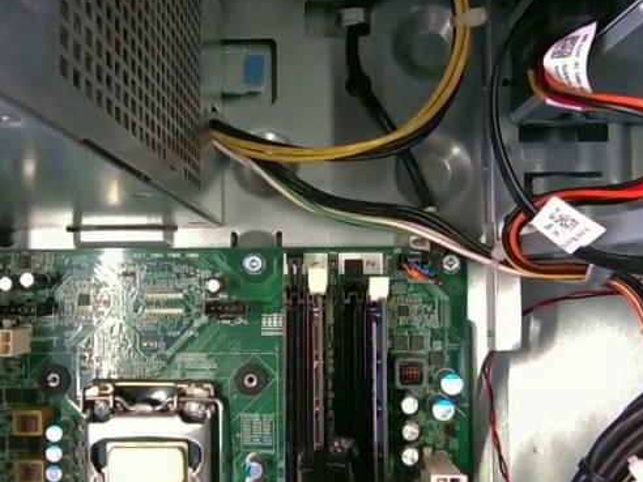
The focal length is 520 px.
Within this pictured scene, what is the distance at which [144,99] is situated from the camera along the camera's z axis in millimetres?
110

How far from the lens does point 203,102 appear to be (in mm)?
171

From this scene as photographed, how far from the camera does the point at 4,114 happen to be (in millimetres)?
63

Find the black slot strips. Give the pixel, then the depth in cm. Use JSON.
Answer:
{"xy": [305, 370], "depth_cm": 18.3}

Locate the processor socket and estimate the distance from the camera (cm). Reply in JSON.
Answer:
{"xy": [143, 481], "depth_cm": 17.8}

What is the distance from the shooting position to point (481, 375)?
0.198 metres

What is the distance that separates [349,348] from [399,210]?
5.3 centimetres

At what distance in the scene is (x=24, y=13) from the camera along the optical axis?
0.204 ft

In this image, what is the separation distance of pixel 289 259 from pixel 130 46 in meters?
0.103

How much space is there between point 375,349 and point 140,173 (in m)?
0.107

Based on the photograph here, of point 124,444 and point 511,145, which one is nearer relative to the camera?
point 124,444

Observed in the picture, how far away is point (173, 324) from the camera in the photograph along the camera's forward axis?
0.620 ft

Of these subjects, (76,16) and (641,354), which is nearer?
(76,16)

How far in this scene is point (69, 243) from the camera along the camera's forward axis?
0.194 m

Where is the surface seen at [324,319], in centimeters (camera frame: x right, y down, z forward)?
(0.1, 2.8, 18.5)

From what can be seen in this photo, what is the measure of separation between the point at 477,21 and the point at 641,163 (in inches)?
3.91

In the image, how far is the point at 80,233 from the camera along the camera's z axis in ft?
0.639

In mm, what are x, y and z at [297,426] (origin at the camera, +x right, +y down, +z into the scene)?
(-9, 66, 181)

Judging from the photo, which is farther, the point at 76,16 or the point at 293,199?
the point at 293,199
